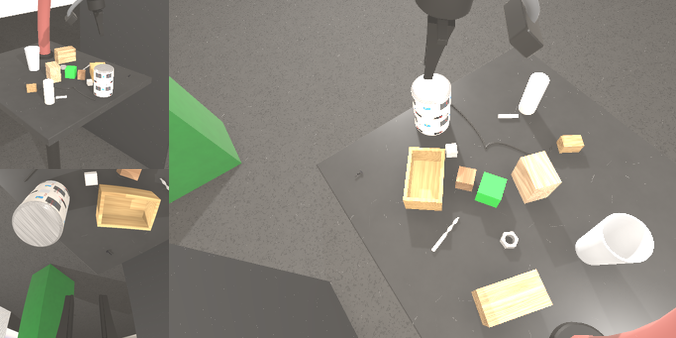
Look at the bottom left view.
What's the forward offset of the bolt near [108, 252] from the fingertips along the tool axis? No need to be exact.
23 cm

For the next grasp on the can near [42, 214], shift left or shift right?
Left

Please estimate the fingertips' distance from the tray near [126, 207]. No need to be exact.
23 cm

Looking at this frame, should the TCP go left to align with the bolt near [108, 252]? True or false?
False

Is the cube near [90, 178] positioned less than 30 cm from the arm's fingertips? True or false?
True

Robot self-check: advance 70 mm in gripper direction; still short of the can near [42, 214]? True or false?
True

